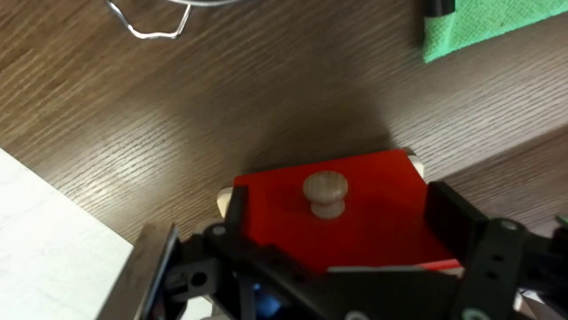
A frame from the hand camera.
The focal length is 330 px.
Q1. the depth at the turned wooden knob? Give it in metres. Roughly is fine. Number only.
A1. 0.17

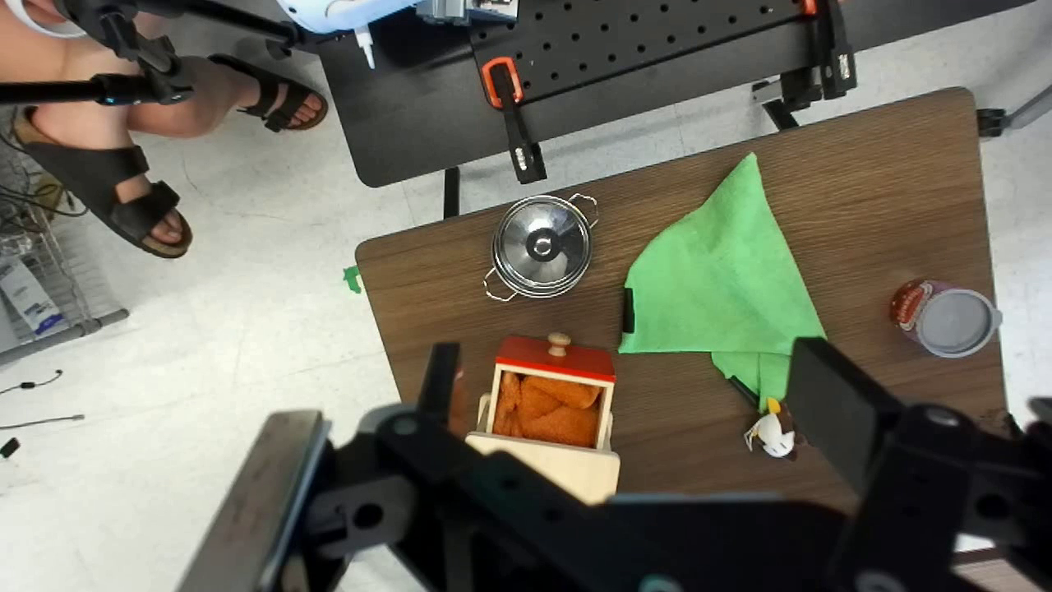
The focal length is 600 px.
Q2. the depth at the can near x=948, y=317? Give it in metres. Roughly is fine. Number only.
A2. 0.56

